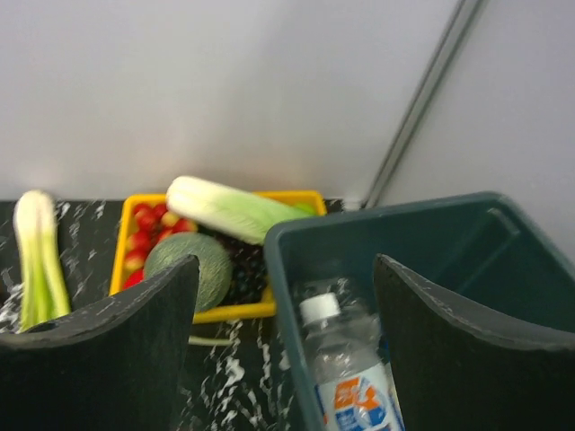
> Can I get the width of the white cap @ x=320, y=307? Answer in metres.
0.018 m.
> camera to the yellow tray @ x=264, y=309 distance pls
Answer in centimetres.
55.1 cm.
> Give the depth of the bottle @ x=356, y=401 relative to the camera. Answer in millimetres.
237 mm.
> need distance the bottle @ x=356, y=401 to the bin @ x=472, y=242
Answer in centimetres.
24.8 cm.
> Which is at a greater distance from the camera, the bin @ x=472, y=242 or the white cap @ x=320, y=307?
The bin.
